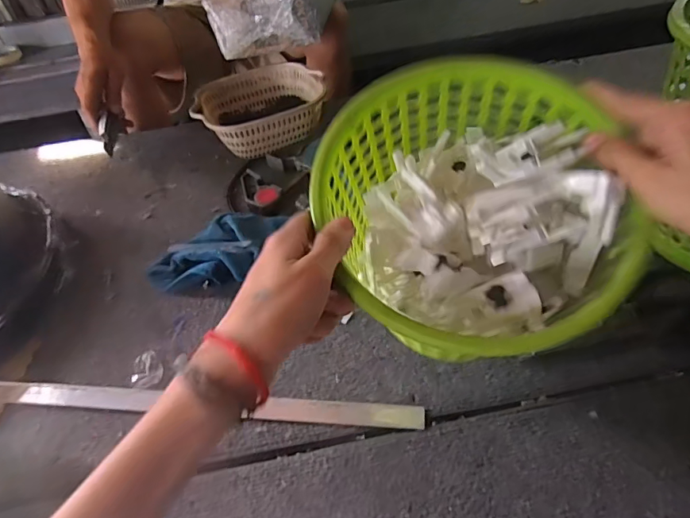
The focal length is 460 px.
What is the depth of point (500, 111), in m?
0.274
